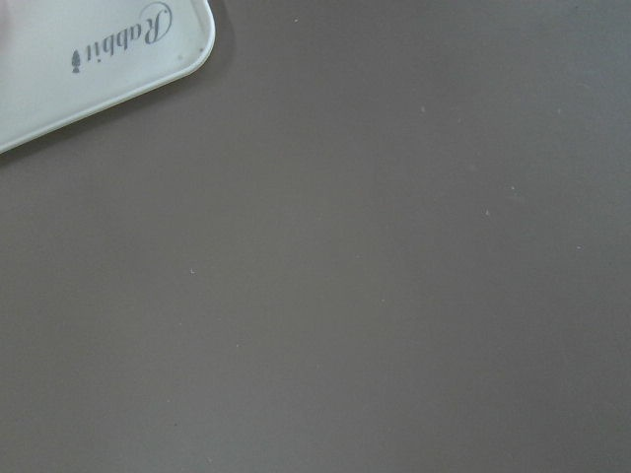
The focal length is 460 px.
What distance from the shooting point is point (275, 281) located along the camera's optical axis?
34.4 centimetres

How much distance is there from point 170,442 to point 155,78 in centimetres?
27.8

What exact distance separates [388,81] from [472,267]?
148 mm

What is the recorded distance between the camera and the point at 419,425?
341 mm

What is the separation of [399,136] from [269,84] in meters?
0.10

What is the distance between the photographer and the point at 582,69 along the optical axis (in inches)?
12.62

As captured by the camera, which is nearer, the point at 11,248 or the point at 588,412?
the point at 588,412

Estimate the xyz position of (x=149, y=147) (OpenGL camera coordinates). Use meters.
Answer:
(-0.126, 0.070, -0.347)

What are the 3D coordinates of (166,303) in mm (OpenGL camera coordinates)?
(-115, -49, -351)

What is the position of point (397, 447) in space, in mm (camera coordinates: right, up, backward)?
(61, -156, -343)

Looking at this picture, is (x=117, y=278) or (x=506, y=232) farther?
(x=117, y=278)

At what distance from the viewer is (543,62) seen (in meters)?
0.32

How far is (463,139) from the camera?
32.9 cm

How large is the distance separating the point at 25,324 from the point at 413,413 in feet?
1.01

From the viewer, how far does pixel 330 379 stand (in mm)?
344

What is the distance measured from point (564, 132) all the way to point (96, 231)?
1.158ft

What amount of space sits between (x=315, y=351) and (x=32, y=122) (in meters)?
0.28

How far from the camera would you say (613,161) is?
32.2 centimetres

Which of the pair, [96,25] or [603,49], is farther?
[96,25]

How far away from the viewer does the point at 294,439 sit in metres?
0.35

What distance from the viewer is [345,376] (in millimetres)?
343
